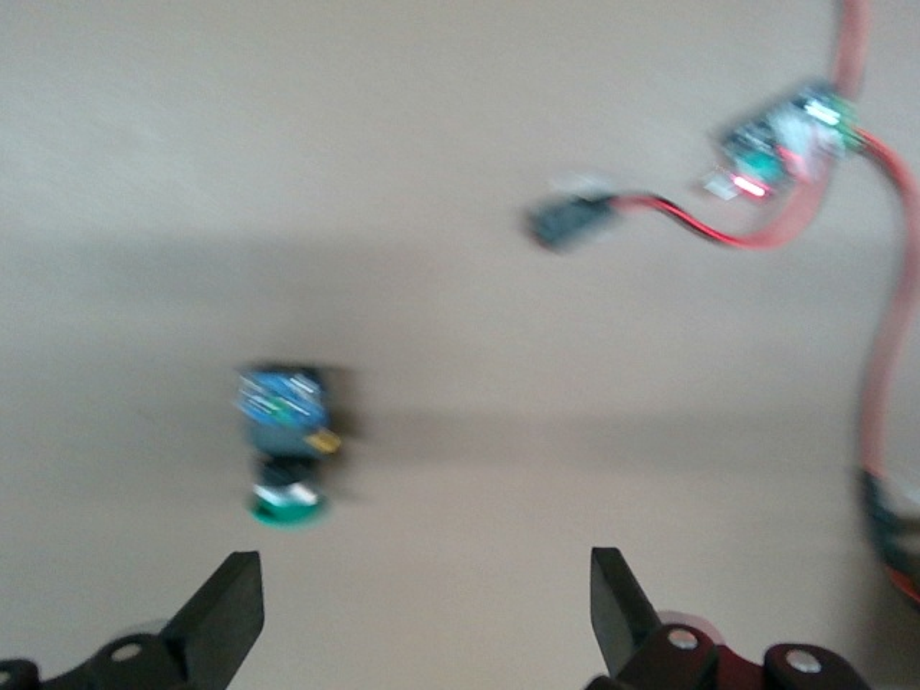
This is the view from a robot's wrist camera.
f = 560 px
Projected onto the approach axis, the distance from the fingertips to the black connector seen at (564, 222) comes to 10.2 cm.
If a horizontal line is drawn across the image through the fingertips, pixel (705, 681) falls below it.
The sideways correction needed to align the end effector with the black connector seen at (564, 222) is 5.6 cm right.
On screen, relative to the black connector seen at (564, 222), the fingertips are lower.
